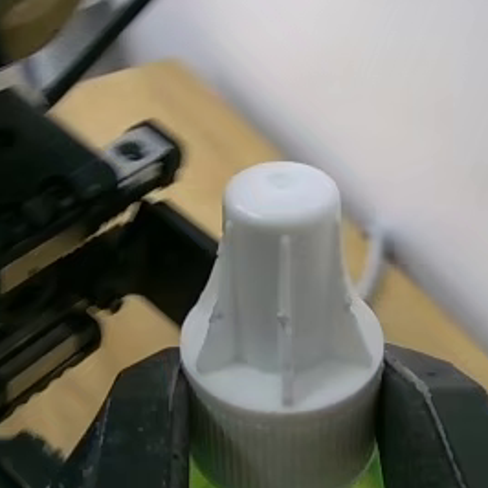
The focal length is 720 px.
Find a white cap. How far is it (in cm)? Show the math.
Position in the image: (281, 340)
Edges: (180, 347), (378, 324)
Span in the image = √((378 − 180)² + (347 − 324)²) = 199 px
Physical span ≈ 2.5 cm
Depth = focal length × physical span ÷ span in the image = 720 × 2.5 ÷ 199 = 9.0 cm
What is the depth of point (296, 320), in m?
0.083
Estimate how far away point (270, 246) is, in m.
0.079
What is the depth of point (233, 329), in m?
0.087
